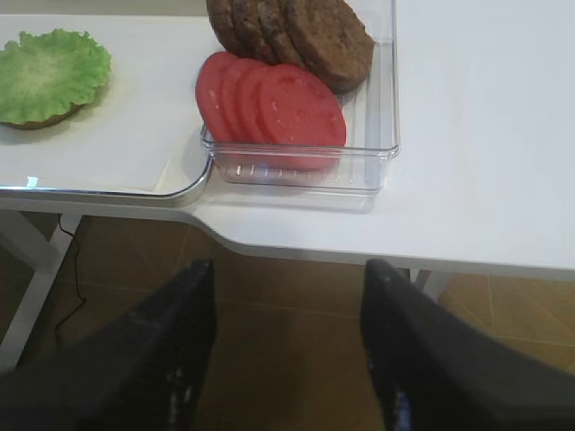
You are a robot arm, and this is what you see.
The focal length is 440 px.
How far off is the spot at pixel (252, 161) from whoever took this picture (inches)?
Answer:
12.1
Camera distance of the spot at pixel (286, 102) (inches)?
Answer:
12.6
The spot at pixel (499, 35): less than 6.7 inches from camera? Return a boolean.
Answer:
false
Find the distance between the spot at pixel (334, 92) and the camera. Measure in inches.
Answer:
14.4
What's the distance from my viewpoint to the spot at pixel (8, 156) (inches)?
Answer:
14.2
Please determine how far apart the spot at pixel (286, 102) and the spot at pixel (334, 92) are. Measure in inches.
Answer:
2.6
